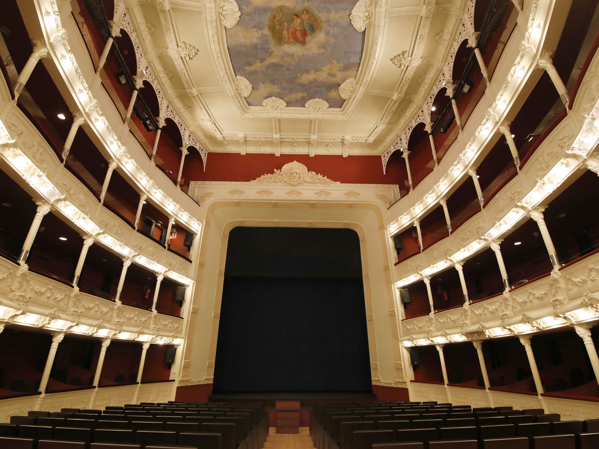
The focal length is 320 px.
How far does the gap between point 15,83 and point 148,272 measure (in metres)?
8.29

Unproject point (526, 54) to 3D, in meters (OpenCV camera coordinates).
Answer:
(5.89, -4.41, 8.37)

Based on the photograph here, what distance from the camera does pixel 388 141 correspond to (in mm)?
18223

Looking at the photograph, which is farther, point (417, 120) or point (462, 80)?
point (417, 120)

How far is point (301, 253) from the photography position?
20537 mm

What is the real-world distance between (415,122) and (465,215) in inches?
205

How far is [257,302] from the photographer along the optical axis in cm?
2176

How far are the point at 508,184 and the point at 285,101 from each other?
37.6 ft

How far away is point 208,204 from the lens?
17.7 metres

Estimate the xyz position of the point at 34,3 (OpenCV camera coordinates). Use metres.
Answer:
(-6.03, -5.04, 7.43)

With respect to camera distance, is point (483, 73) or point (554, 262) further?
point (483, 73)

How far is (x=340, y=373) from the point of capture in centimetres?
2020

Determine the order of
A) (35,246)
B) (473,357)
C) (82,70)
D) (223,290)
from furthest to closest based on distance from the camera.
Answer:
(223,290) > (473,357) > (35,246) > (82,70)

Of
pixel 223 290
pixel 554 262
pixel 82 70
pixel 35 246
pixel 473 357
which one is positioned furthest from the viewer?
pixel 223 290

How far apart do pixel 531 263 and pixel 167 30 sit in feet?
56.1

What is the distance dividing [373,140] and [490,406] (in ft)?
44.1

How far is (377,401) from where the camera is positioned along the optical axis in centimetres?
1438

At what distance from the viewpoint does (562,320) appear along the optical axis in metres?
7.34

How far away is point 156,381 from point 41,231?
7.16 metres

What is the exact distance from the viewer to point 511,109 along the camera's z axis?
9.37 meters

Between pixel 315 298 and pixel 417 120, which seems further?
pixel 315 298

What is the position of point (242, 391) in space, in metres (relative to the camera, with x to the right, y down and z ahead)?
(-3.43, 10.01, 19.52)

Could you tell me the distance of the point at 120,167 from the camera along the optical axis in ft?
39.4
